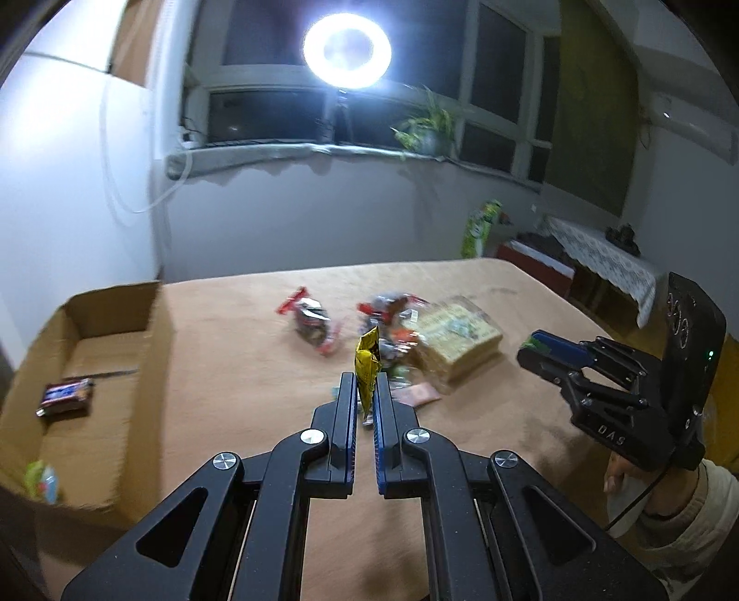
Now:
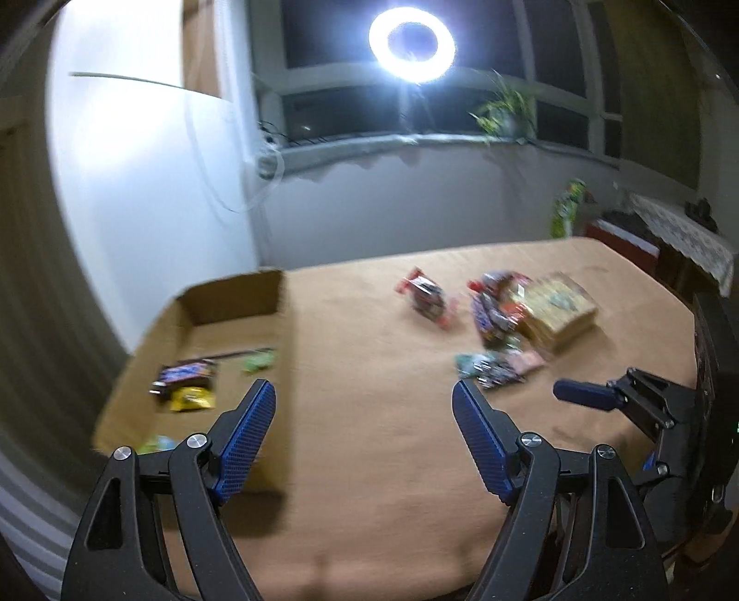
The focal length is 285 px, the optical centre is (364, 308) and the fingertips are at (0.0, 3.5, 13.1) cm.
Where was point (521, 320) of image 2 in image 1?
[412, 349]
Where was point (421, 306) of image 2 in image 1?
[303, 330]
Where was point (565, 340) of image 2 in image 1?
[462, 370]
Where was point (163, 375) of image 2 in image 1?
[46, 394]
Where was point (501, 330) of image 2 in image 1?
[387, 360]
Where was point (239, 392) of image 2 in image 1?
[110, 417]
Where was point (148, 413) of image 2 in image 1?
[36, 436]
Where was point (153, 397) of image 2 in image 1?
[39, 419]
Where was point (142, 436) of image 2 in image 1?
[29, 461]
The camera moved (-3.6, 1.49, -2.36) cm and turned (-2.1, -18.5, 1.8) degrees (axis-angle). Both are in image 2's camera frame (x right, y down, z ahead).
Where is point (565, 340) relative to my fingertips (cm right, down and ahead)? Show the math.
Match in image 1: (462, 370)
Lens distortion: too large to triangulate
Depth by eye ≈ 25.3 cm
Right of the camera ≈ 21.9 cm
Down from the camera ≈ 3.5 cm
From the fingertips = (right, down, depth) − fingertips = (21.9, 3.5, 25.3) − (0.0, 3.5, 13.1) = (21.9, 0.0, 12.2) cm
Would closing now pinch that exact spot? no
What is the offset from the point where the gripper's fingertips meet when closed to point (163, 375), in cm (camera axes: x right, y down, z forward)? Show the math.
Match in image 1: (46, 394)
Lens distortion: too large to triangulate
Depth by eye ≈ 25.7 cm
Right of the camera ≈ -22.8 cm
Down from the camera ≈ 7.6 cm
From the fingertips = (right, down, depth) − fingertips = (-22.8, 7.6, 25.7) − (0.0, 3.5, 13.1) = (-22.8, 4.1, 12.6) cm
Would closing now pinch that exact spot? no
